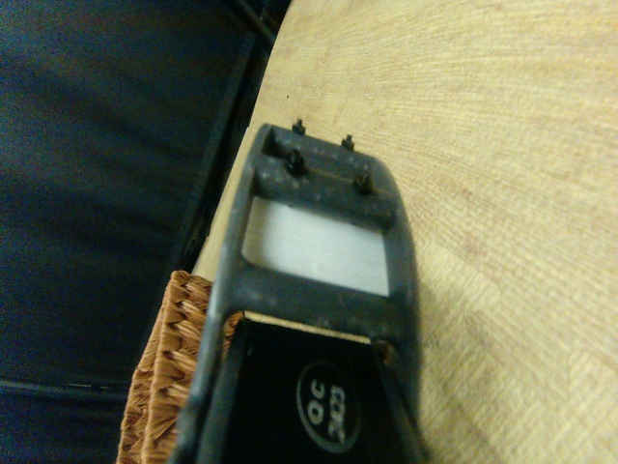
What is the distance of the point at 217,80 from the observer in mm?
523

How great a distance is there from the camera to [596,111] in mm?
98

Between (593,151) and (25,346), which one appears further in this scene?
(25,346)

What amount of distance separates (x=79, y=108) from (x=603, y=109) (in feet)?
1.844

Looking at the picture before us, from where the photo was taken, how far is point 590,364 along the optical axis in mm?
82

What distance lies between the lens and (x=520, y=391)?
94mm

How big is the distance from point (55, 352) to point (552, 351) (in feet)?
2.188

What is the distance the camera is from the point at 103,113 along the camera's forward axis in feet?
1.554

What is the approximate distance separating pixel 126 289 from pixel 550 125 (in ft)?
1.986

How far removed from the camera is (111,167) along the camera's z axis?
1.624ft

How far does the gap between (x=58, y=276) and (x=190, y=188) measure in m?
0.247

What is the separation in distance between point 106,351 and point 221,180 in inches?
14.53

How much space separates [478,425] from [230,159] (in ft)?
1.725

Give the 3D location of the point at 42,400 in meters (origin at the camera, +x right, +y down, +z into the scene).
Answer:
(-0.412, 0.319, 0.530)

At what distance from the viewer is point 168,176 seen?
1.742ft

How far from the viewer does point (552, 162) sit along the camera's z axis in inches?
4.16

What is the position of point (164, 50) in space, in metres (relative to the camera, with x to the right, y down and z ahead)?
(-0.188, -0.258, 0.484)

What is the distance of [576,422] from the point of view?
3.16 inches

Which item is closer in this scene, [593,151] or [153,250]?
[593,151]

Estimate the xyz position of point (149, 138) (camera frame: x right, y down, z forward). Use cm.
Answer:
(-22.3, -12.4, 50.5)

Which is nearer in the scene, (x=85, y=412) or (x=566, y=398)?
(x=566, y=398)
